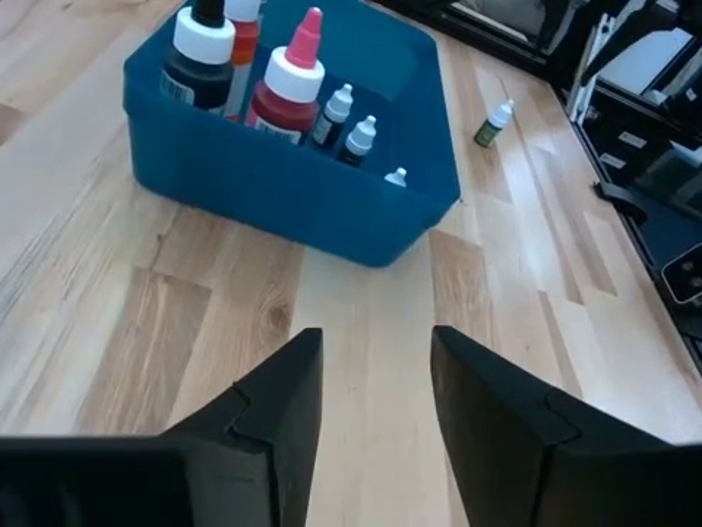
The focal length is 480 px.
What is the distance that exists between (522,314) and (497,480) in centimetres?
28.2

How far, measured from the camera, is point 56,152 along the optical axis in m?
0.264

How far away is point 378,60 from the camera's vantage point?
0.452 metres

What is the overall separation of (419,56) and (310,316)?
0.292 m

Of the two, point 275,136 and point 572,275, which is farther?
point 572,275

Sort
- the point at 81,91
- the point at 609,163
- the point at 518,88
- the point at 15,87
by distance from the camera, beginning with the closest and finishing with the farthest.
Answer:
1. the point at 15,87
2. the point at 81,91
3. the point at 518,88
4. the point at 609,163

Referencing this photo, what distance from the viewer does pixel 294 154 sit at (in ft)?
0.795

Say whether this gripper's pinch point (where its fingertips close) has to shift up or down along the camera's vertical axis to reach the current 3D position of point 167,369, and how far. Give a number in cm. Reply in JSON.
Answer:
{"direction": "down", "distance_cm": 2.7}

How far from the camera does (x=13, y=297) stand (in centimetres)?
20.2

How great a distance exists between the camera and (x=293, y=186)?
260mm

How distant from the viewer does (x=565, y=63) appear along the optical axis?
2.313 ft

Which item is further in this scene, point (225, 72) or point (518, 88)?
point (518, 88)

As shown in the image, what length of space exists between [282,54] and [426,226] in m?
0.119

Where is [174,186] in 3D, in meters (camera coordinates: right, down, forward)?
(-0.101, -0.044, 0.267)

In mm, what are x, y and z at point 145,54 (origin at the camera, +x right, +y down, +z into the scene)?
(-105, -107, 239)

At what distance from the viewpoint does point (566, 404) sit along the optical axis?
6.9cm

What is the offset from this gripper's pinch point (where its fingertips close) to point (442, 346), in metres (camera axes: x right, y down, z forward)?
(0.011, -0.004, -0.015)

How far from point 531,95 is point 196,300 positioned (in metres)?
0.583

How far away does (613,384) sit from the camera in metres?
0.325

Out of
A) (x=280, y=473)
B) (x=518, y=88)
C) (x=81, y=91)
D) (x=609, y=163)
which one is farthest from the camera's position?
(x=609, y=163)

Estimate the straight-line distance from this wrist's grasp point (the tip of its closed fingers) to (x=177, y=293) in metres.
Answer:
0.159

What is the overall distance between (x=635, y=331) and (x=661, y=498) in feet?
1.286

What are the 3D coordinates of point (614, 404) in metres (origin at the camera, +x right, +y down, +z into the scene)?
(0.173, 0.093, 0.313)

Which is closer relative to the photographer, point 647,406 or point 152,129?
point 152,129

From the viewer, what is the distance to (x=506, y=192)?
443mm

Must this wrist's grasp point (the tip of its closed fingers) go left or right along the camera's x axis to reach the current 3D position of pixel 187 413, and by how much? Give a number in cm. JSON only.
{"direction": "left", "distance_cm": 7.7}
